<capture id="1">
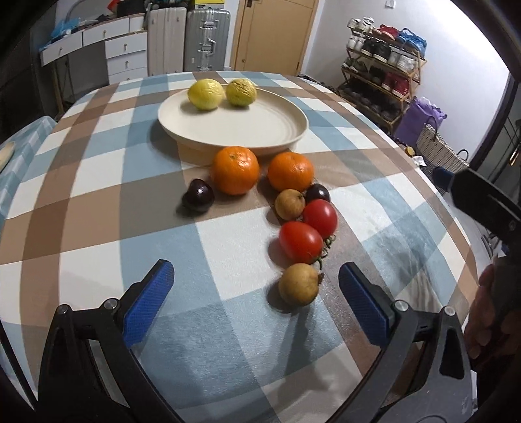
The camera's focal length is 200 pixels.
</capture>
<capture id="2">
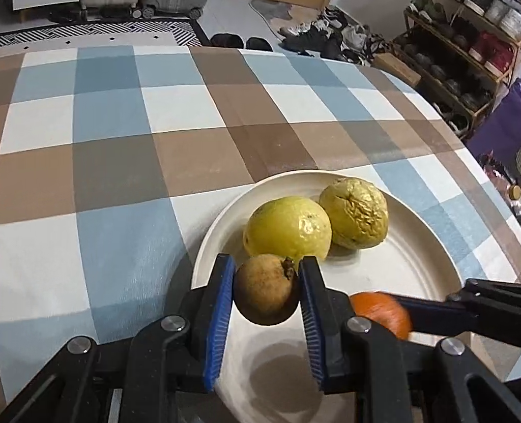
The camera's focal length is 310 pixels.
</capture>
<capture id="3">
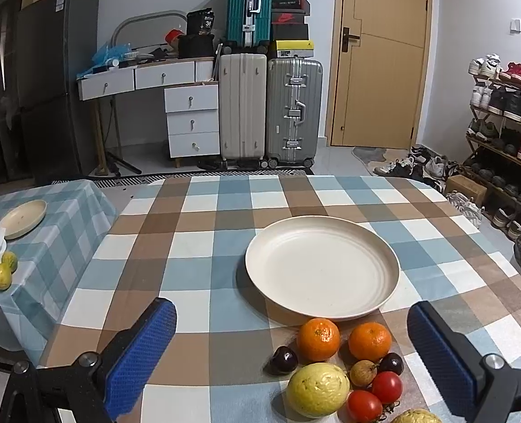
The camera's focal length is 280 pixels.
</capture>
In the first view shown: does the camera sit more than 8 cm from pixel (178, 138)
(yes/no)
Yes
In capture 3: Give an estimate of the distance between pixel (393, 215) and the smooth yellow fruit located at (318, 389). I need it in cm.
39.3 cm
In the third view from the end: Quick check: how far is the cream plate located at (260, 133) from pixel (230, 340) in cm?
23.0 cm
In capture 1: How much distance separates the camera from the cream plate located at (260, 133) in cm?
24.9 cm
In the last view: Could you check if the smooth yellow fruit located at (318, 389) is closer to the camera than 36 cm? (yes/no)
Yes
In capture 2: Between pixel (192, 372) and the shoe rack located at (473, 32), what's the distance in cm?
176.7 cm
